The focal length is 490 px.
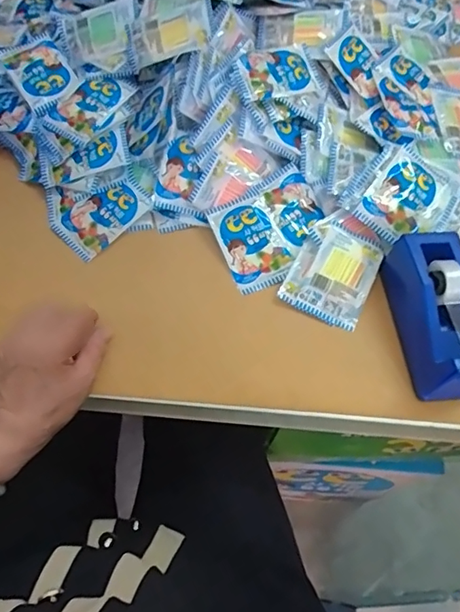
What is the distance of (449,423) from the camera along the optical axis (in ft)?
1.548

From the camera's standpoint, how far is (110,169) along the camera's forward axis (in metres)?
0.540

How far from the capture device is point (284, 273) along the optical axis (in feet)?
1.703

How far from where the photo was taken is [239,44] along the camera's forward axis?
551 mm

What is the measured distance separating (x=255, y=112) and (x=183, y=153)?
0.303 feet

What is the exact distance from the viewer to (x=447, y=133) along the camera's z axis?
569mm

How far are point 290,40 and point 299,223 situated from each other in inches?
8.82

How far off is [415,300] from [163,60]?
0.377 meters

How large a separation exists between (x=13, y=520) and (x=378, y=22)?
75.9 cm

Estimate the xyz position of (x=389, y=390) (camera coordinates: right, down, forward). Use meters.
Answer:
(0.154, 0.081, 0.485)

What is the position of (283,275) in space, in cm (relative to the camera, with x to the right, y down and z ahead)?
(5.7, -3.3, 51.8)

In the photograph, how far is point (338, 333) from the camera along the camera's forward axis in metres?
0.506

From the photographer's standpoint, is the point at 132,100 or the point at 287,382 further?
the point at 132,100

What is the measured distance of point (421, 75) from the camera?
0.591 m

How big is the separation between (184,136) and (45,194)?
17.3cm

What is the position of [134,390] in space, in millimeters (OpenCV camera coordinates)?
(-93, 82, 481)

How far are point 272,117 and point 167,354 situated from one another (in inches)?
11.32

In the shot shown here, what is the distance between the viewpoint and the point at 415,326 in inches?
18.88

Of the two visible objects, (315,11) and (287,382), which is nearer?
(287,382)

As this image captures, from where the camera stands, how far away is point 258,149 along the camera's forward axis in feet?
1.807

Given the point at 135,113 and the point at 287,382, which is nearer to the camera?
the point at 287,382
